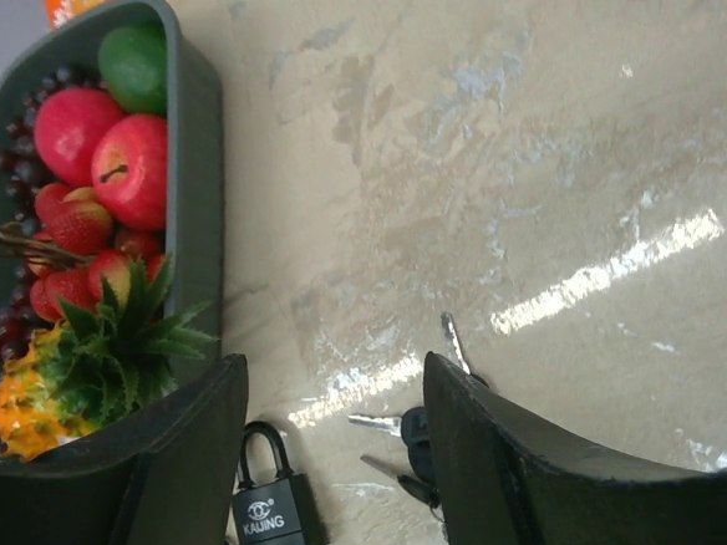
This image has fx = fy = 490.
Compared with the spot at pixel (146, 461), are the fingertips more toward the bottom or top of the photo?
Top
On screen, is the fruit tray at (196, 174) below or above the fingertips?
Above
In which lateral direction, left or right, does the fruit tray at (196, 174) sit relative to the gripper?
Left
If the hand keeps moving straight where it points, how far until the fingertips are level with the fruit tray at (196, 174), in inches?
7.6 in
